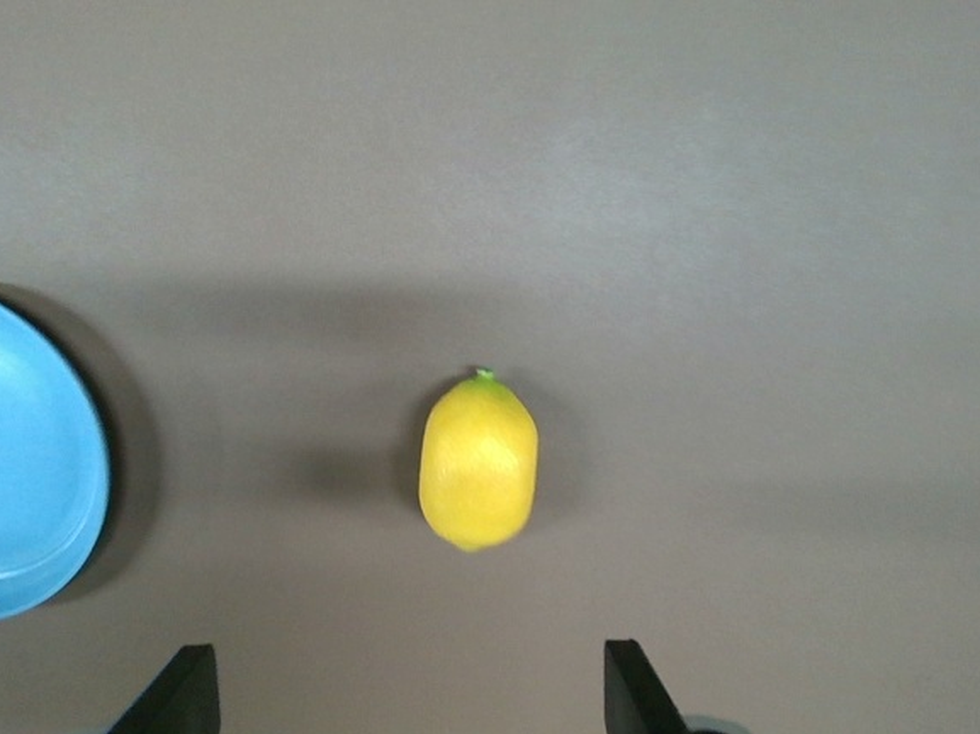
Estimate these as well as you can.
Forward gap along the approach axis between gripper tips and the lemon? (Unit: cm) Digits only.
14.7
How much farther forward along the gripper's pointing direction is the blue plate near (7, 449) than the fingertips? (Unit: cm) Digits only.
21.3
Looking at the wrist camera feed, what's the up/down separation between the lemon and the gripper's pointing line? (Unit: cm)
2.6 up
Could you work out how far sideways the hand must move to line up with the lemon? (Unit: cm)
2.3 to the right
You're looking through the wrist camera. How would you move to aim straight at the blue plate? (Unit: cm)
24.3 to the left; 1.3 up
